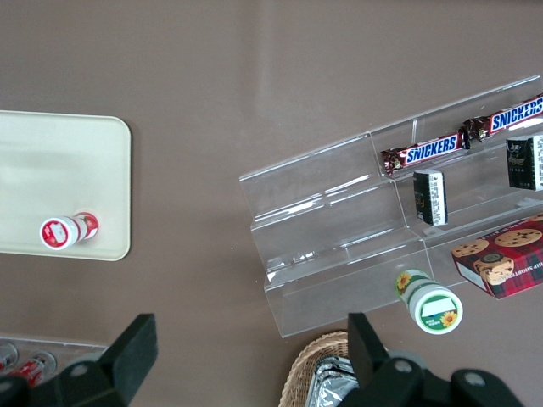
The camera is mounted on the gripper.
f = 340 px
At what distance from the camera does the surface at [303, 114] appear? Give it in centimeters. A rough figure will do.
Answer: 57 cm
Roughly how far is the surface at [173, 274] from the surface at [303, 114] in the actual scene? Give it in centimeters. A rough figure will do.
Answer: 37 cm
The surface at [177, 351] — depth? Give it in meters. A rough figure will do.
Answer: 0.65 m
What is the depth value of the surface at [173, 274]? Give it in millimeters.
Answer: 625 mm
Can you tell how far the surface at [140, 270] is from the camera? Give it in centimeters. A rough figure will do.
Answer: 63 cm
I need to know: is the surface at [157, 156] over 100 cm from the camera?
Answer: no
